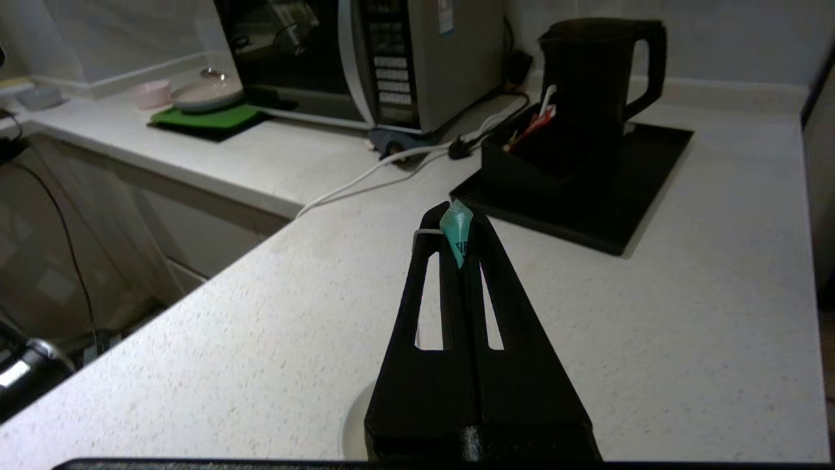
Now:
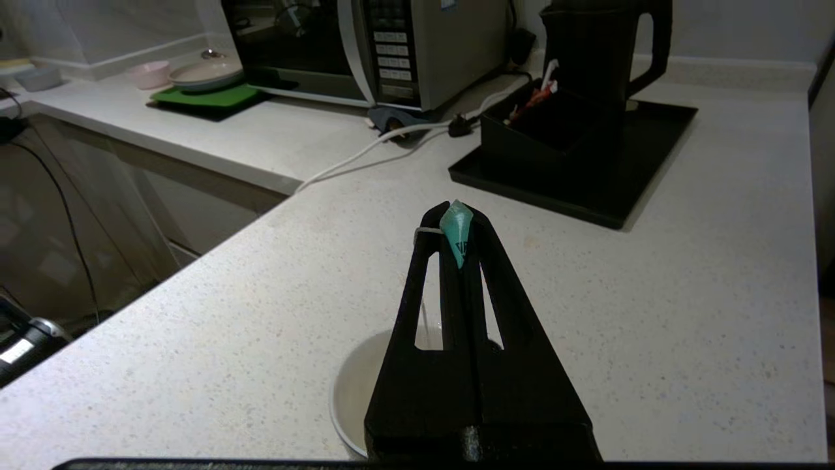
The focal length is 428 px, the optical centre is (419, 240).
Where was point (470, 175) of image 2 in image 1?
[470, 199]
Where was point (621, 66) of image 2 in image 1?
[617, 92]
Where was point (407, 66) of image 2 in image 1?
[407, 90]
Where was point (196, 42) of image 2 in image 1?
[196, 60]
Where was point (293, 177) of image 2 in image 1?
[294, 200]
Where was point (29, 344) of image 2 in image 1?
[25, 367]
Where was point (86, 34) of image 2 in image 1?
[87, 55]
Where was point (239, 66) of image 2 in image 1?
[239, 86]
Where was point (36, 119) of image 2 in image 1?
[35, 138]
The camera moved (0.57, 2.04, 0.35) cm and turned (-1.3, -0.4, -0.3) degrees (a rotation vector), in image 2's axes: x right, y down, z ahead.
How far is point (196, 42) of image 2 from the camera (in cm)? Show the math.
Match in image 1: (196, 60)
Lens distortion: small
Without the rotation = (196, 60) rotated by (1.3, 0.4, 0.3) degrees = (199, 48)
Disparity in y = 48 - 42 = 6 px, too small to triangulate
Depth by eye ≈ 151.6 cm
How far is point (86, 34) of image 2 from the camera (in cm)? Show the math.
Match in image 1: (87, 55)
Lens distortion: small
Without the rotation = (87, 55) rotated by (1.3, 0.4, 0.3) degrees = (89, 43)
Disparity in y = 43 - 34 = 9 px, too small to triangulate
Depth by eye ≈ 126.1 cm
